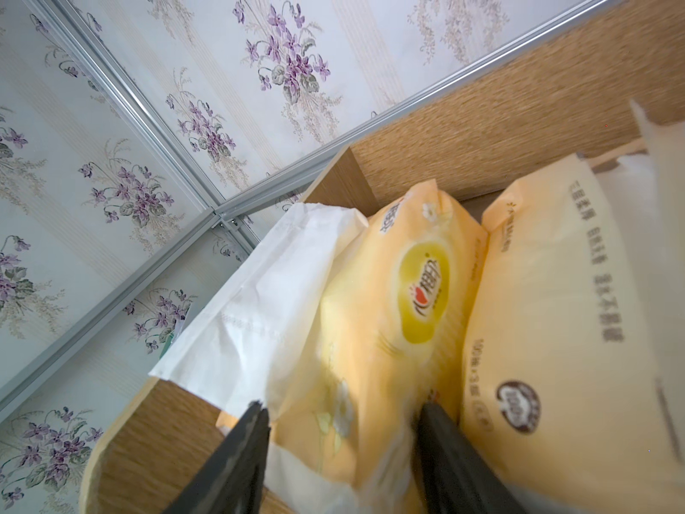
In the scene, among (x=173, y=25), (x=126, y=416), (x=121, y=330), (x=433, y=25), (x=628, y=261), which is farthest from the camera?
(x=121, y=330)

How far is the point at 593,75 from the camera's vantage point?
163 mm

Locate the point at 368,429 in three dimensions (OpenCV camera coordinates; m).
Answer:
(0.007, 0.041, 0.075)

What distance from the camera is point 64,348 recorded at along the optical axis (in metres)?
0.412

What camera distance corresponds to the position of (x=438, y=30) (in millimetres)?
295

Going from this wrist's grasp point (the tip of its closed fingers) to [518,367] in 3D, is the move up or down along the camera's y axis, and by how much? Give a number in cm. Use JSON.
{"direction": "up", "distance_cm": 2.5}

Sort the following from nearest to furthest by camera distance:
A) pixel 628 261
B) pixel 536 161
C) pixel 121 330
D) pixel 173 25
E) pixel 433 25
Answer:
pixel 628 261 → pixel 536 161 → pixel 433 25 → pixel 173 25 → pixel 121 330

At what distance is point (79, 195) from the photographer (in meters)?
0.460

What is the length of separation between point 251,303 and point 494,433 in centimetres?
9.1

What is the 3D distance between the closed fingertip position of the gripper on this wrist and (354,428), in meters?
0.022

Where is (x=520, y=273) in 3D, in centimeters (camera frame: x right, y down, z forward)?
(5.3, 0.4, 8.8)

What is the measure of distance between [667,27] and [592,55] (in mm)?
27

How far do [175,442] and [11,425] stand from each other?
0.496 metres

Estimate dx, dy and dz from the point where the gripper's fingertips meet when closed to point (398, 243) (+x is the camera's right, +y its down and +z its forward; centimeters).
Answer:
(2.1, -5.4, 0.5)

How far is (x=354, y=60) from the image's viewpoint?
1.133ft

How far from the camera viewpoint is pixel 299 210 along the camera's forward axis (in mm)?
158

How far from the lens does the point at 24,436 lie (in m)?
0.394

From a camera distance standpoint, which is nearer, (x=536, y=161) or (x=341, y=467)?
(x=341, y=467)

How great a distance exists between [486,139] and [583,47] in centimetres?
6.2

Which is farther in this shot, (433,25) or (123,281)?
(123,281)

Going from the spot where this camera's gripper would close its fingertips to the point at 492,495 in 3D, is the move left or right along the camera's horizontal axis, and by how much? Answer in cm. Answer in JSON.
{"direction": "right", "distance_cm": 2.9}

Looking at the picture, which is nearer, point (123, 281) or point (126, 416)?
point (126, 416)

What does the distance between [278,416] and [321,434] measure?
1.4 centimetres

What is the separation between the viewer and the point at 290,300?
11.2 cm

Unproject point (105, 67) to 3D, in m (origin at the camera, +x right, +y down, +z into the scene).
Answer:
(-0.404, -0.300, 0.479)

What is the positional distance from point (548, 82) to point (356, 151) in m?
0.132

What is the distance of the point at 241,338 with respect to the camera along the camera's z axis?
10.9 centimetres
